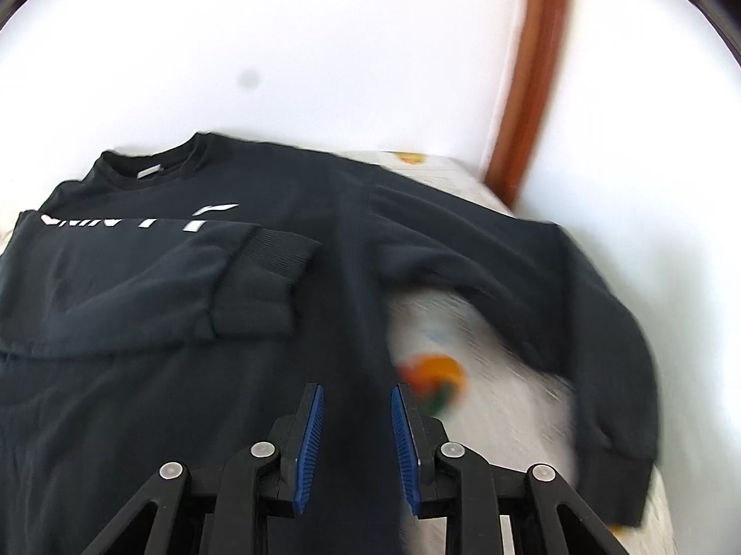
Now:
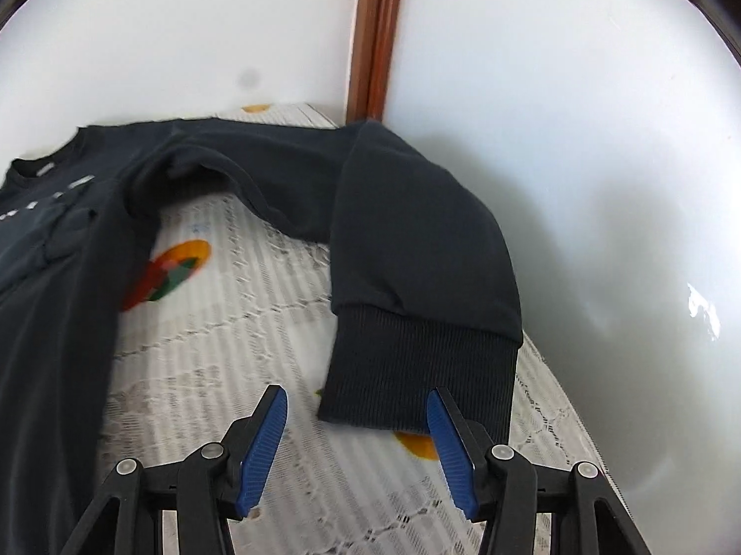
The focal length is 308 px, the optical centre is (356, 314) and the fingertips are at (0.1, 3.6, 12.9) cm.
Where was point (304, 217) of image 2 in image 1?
[543, 347]
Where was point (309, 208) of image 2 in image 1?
[540, 334]
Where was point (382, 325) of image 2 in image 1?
[614, 465]
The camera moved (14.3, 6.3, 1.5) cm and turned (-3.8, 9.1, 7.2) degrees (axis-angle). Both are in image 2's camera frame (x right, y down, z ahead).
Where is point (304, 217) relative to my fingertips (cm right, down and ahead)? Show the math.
Same point in image 1: (543, 347)
Lens distortion: too large to triangulate
Depth by eye: about 20.4 cm
Right of the camera: about -3.6 cm
Down from the camera: about -6.8 cm
Offset = (right, down, depth) - fingertips = (-3.6, -6.8, 20.4) - (0.1, 3.6, 12.9) = (-3.7, -10.4, 7.5) cm
Between the fingers? no
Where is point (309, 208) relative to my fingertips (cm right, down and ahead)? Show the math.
Same point in image 1: (540, 334)
Lens distortion: too large to triangulate
Depth by eye: about 20.7 cm
Right of the camera: about -3.3 cm
Down from the camera: about -7.5 cm
Offset = (right, down, depth) - fingertips = (-3.3, -7.5, 20.7) - (0.1, 3.6, 12.9) = (-3.4, -11.1, 7.8) cm
Between the fingers? no
